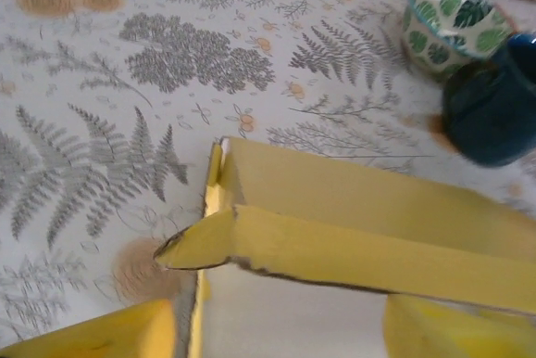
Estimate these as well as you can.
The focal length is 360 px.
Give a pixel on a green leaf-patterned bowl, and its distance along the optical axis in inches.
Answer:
(450, 16), 15.8 inches
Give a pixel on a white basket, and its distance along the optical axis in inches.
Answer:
I can't find the white basket in this picture.
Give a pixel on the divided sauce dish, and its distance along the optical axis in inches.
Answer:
The camera can't see the divided sauce dish from here.
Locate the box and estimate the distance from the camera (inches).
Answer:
(362, 252), 4.3 inches
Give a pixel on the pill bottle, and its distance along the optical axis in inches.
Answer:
I'd need a view that shows the pill bottle, and this one doesn't.
